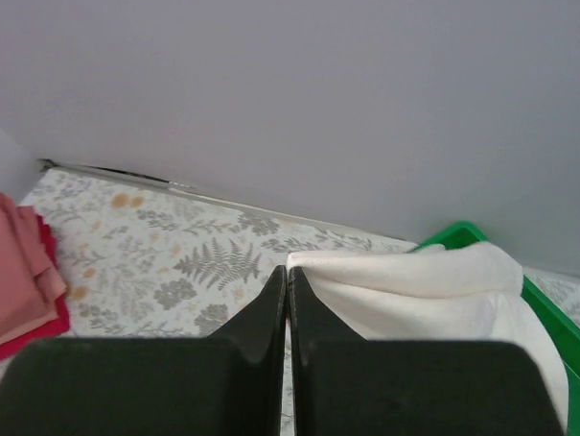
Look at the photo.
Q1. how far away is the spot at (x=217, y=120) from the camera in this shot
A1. About 565 millimeters.

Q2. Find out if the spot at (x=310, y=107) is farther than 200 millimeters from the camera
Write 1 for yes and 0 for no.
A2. 1

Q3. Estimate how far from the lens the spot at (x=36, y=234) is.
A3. Maybe 641 millimeters.

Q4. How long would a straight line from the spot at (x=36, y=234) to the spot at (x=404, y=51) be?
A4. Best guess: 639 millimeters.

